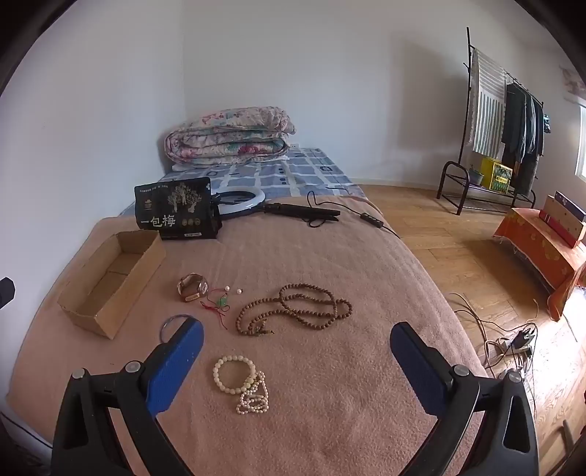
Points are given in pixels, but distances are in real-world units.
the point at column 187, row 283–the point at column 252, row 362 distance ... 21 centimetres.
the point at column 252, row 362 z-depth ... 28 centimetres.
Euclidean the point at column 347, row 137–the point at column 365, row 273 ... 153 centimetres.
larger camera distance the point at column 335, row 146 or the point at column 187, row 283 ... The point at column 335, row 146.
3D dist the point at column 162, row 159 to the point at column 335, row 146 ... 127 centimetres.
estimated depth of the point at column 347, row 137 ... 158 centimetres.
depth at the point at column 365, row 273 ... 43 centimetres.
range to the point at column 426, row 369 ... 7 centimetres.
